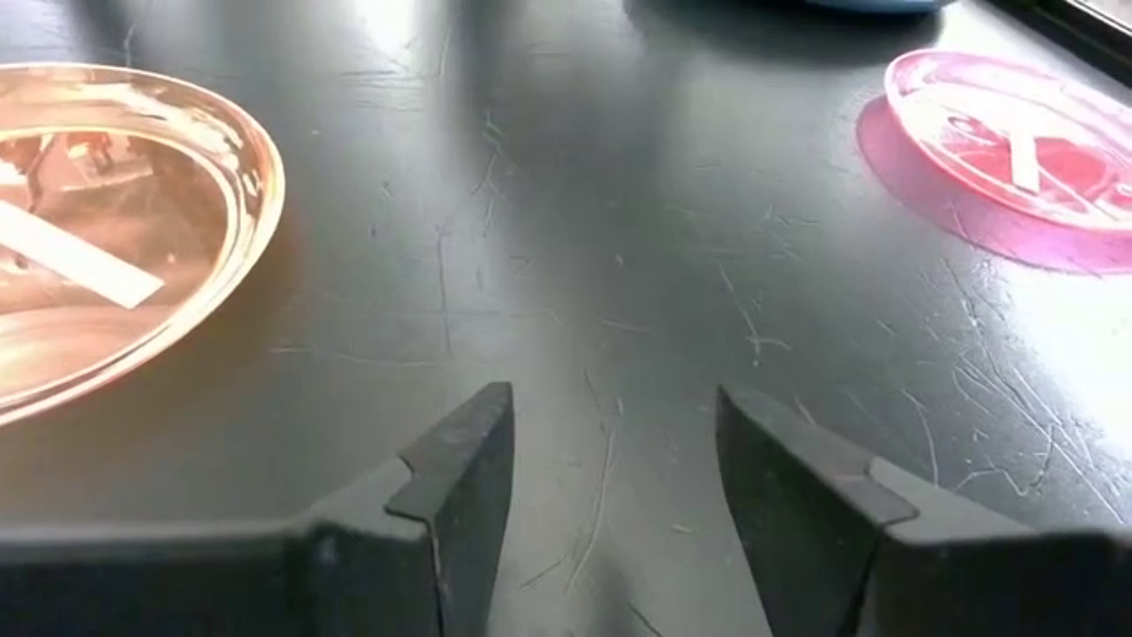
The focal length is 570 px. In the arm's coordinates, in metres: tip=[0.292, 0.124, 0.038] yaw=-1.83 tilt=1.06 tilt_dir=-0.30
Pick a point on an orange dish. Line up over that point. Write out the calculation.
Orange dish: pixel (107, 230)
Spot straight below the gripper: (591, 520)
Offset right in the image ≈ -0.162 m
Offset up in the image ≈ 0.086 m
Image right, in the arm's axes = (cos(yaw), sin(yaw)) = (cos(-1.83), sin(-1.83)) = (-0.256, -0.967)
Image up, in the arm's axes = (-sin(yaw), cos(yaw)) = (0.967, -0.256)
Move = offset right · image right + offset up · image up = -0.162 · (-0.256, -0.967) + 0.086 · (0.967, -0.256) = (0.125, 0.135) m
Target = tip + move = (0.292, 0.124) + (0.125, 0.135) = (0.417, 0.259) m
Distance to move = √(0.125² + 0.135²) = 0.184 m
Already lined up (within 0.02 m)? 0.184 ≥ 0.02, so no
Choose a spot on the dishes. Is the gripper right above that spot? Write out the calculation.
Dishes: pixel (163, 216)
Spot straight below the gripper: (591, 520)
Offset right in the image ≈ -0.147 m
Offset up in the image ≈ 0.095 m
Image right, in the arm's axes = (cos(yaw), sin(yaw)) = (cos(-1.83), sin(-1.83)) = (-0.256, -0.967)
Image up, in the arm's axes = (-sin(yaw), cos(yaw)) = (0.967, -0.256)
Move = offset right · image right + offset up · image up = -0.147 · (-0.256, -0.967) + 0.095 · (0.967, -0.256) = (0.129, 0.118) m
Target = tip + move = (0.292, 0.124) + (0.129, 0.118) = (0.421, 0.242) m
Distance to move = √(0.129² + 0.118²) = 0.175 m
Lined up (within 0.02 m)? 0.175 ≥ 0.02, so no
